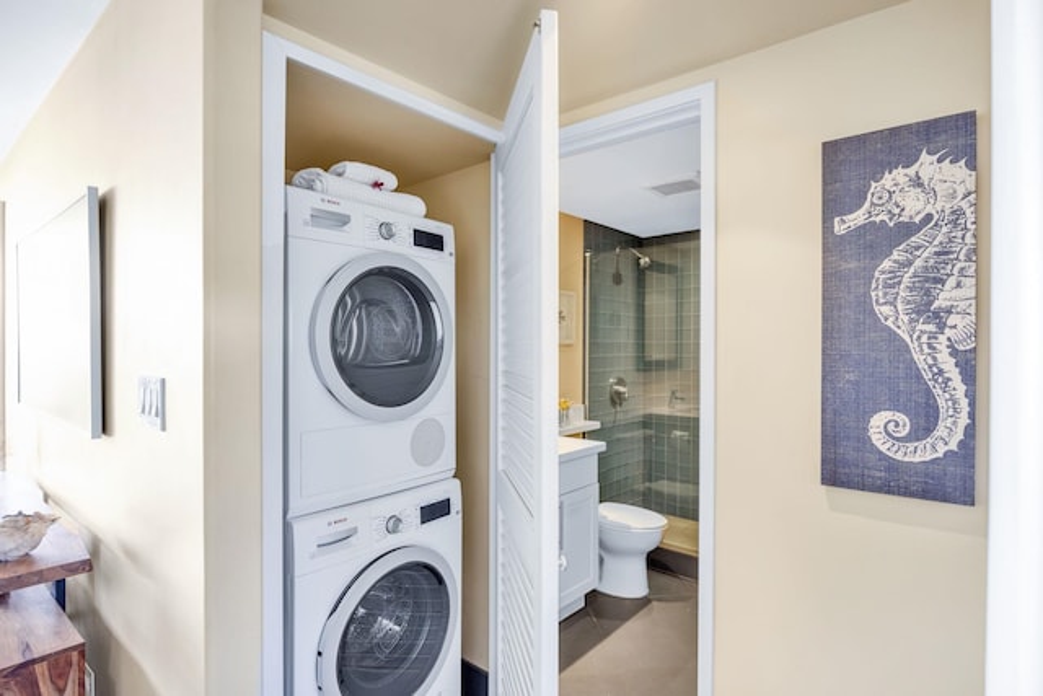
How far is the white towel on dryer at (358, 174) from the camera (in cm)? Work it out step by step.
Opposite edges: (333, 164), (398, 185)
Actual size ≈ 22.1 cm
Size in the image = √((398 - 333)² + (185 - 164)²) = 68 px
Focal length ≈ 530 px
Distance from the camera = focal length × actual size / size in the image = 530 × 22.1 / 68 = 172.2 cm
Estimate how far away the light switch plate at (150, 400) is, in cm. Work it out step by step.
Opposite edges: (154, 375), (154, 428)
Actual size ≈ 13.0 cm
Size in the image = 428 - 375 = 53 px
Distance from the camera = focal length × actual size / size in the image = 530 × 13.0 / 53 = 130.0 cm
